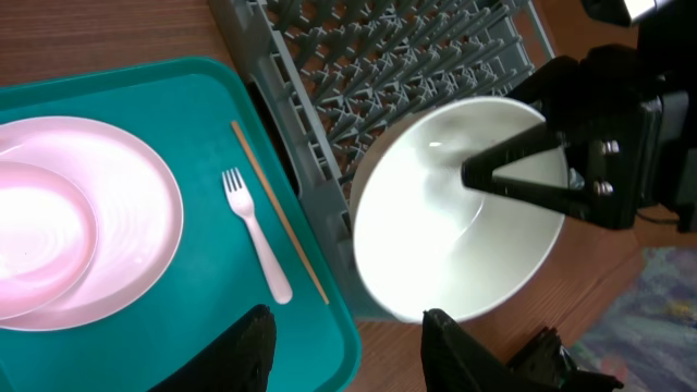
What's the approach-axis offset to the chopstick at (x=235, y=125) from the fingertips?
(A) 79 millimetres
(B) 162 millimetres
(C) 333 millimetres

C

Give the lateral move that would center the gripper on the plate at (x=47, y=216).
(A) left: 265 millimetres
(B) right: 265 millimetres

A

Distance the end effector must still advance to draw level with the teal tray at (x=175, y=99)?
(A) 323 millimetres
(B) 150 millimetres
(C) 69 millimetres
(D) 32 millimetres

A

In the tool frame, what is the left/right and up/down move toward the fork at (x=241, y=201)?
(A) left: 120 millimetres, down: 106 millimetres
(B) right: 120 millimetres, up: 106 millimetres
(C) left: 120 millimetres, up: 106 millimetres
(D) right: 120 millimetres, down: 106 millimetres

A

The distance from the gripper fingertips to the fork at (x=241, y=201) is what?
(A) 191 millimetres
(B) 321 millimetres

B

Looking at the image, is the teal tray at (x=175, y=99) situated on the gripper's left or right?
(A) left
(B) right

A

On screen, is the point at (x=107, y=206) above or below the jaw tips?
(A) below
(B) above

B

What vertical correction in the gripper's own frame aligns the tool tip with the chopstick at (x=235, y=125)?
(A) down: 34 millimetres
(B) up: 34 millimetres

A

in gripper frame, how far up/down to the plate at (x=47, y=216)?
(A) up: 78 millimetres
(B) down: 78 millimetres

B

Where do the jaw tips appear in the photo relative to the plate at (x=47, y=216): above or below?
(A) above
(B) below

B

